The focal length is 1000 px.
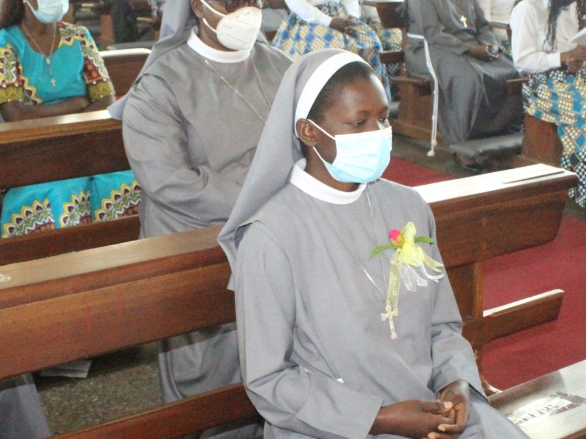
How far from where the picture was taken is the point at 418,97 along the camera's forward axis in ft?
22.1

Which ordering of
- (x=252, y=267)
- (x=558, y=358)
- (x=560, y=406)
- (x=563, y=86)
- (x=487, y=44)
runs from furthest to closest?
(x=487, y=44) > (x=563, y=86) > (x=558, y=358) > (x=560, y=406) > (x=252, y=267)

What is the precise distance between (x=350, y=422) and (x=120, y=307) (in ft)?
1.68

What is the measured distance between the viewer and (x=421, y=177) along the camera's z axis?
5.94 m

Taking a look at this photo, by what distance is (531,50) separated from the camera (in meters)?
5.42

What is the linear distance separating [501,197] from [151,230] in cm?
107

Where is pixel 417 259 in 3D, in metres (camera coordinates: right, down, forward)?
(0.25, 0.08, 2.03)

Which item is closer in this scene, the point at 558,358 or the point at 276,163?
the point at 276,163

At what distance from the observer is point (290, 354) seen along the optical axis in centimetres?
201

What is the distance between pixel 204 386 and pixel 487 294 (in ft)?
5.64

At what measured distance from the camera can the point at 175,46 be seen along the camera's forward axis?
9.99 feet

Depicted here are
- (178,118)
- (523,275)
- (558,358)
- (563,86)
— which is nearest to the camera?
(178,118)

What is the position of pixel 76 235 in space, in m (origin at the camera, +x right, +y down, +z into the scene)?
(-0.75, 0.05, 3.43)

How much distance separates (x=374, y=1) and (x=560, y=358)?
15.0ft

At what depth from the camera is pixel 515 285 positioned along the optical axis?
14.1ft

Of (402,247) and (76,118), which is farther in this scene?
(76,118)

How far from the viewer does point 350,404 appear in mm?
1881

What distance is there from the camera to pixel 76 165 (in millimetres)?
3274

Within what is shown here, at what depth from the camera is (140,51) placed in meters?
4.51

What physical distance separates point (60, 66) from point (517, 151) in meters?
3.26

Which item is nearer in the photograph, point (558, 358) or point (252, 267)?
point (252, 267)

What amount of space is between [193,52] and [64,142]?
544 millimetres

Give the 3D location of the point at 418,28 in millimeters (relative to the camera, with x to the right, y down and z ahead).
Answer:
(829, -1259, 6546)
